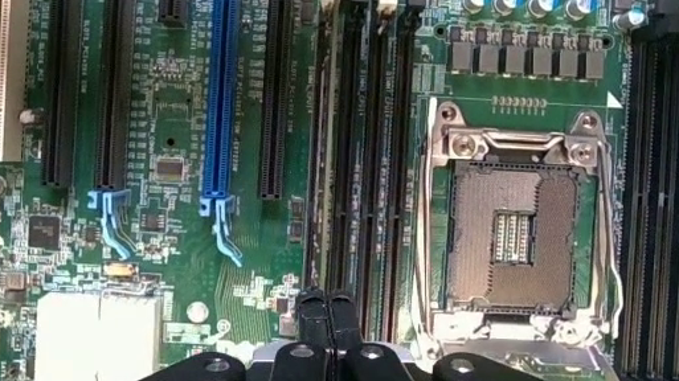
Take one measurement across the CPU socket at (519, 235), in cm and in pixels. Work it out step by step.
True size ~ 8.0 cm
Edges: (518, 338), (522, 131)
Size in the image = sqrt((522 - 518)**2 + (338 - 131)**2) = 207 px
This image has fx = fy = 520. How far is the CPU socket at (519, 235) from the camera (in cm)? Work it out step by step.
Depth = focal length * true size / size in the image = 520 * 8.0 / 207 = 20.1 cm
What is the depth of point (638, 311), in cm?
20.2
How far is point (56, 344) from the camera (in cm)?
19.2
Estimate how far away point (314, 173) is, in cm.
20.1
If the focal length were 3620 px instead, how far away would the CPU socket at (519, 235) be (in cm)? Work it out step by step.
Depth = focal length * true size / size in the image = 3620 * 8.0 / 207 = 139.9 cm
